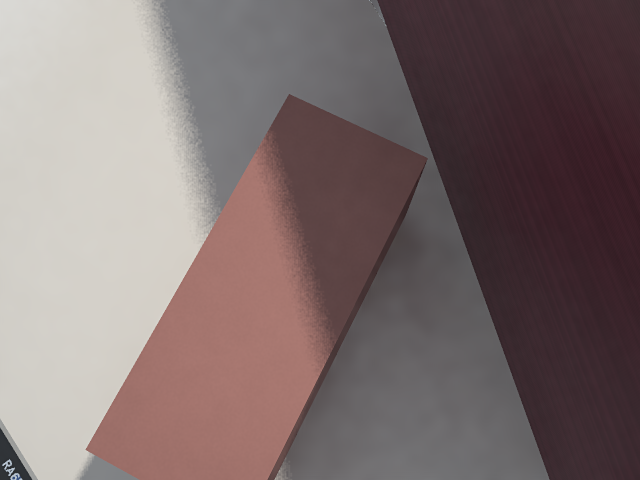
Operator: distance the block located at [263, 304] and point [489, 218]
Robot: Just about 2.8 inches.
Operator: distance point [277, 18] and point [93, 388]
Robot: Just about 5.6 inches.
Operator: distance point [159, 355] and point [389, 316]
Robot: Just about 3.2 inches.
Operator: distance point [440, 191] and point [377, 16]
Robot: Just about 2.7 inches.
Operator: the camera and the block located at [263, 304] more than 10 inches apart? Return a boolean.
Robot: False
